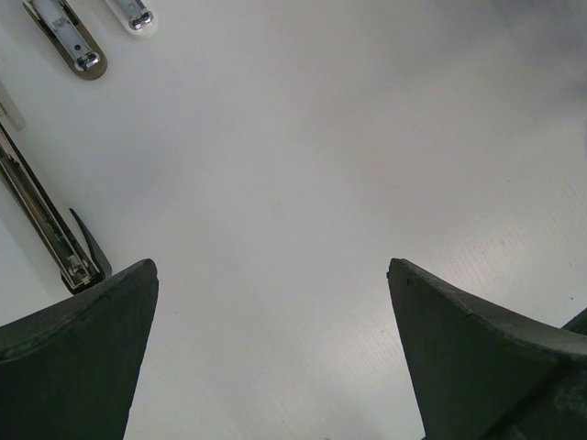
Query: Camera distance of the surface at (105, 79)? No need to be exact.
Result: Approximately 0.30 metres
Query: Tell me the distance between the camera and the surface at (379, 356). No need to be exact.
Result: Approximately 0.33 metres
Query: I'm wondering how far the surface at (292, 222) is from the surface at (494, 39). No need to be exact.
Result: Approximately 0.24 metres
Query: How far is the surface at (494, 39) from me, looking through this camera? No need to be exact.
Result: Approximately 0.35 metres
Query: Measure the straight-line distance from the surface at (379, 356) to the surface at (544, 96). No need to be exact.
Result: Approximately 0.27 metres
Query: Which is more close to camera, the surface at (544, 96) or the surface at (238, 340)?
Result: The surface at (238, 340)
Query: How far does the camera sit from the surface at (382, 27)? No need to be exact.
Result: Approximately 0.34 metres
